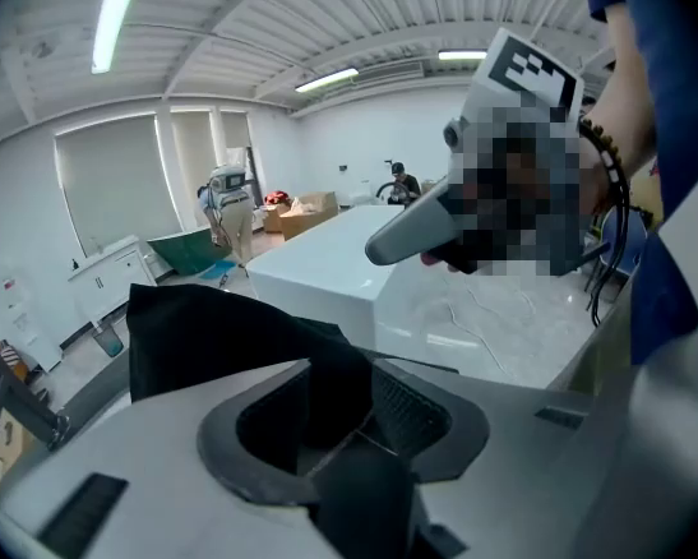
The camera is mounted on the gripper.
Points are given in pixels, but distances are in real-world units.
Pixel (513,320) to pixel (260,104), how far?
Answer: 5527 millimetres
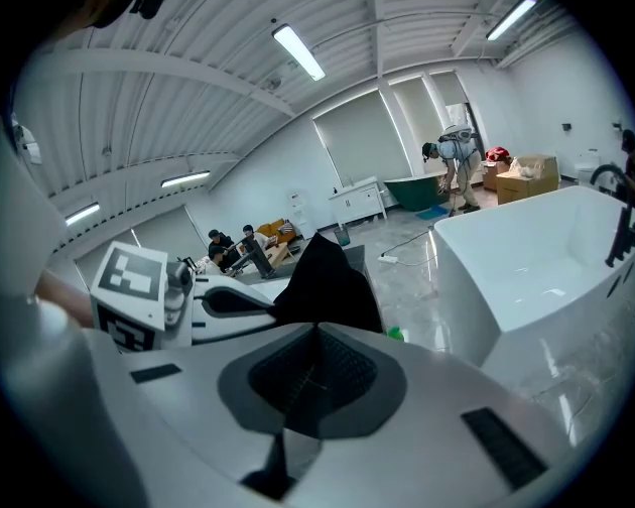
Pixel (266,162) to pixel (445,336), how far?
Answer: 4462 millimetres
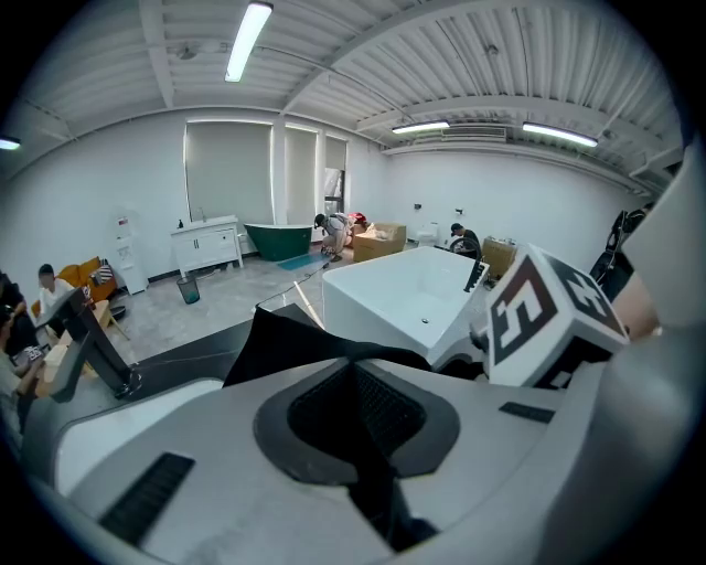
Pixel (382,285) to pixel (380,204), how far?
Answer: 4291 millimetres
